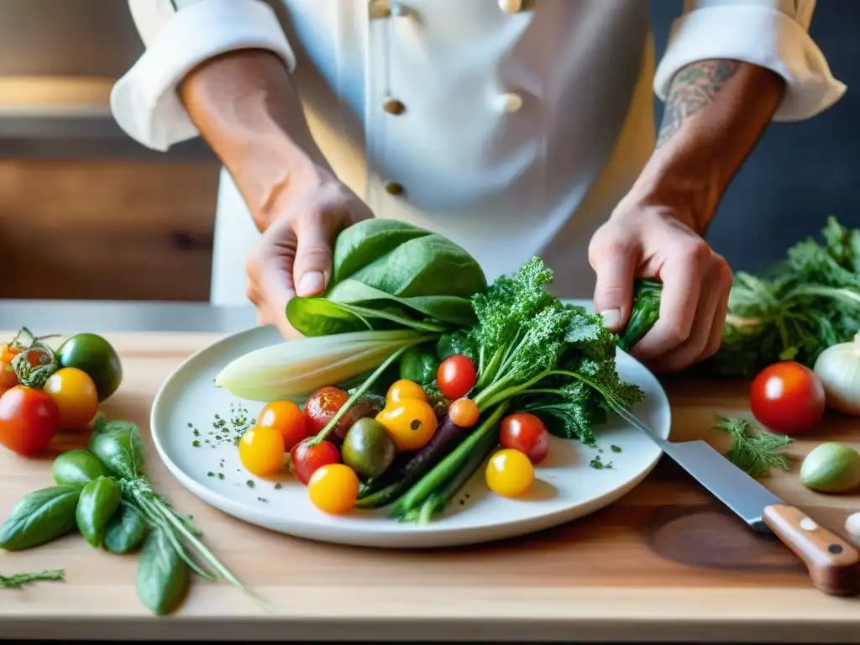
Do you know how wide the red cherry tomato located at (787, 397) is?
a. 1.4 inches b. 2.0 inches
b
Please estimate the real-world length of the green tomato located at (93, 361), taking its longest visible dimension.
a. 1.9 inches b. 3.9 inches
a
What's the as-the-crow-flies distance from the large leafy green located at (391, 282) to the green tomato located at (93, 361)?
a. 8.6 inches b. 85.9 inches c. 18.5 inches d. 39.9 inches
a
